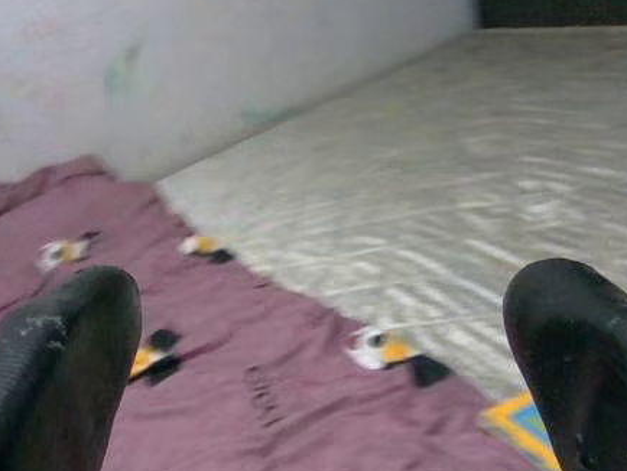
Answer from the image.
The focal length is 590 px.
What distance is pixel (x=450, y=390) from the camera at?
0.589 m
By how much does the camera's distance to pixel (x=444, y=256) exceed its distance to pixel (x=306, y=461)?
0.284 m
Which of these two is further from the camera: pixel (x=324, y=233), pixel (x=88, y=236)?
pixel (x=88, y=236)
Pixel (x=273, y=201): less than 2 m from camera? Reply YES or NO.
YES
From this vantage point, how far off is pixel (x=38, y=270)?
1.052 m
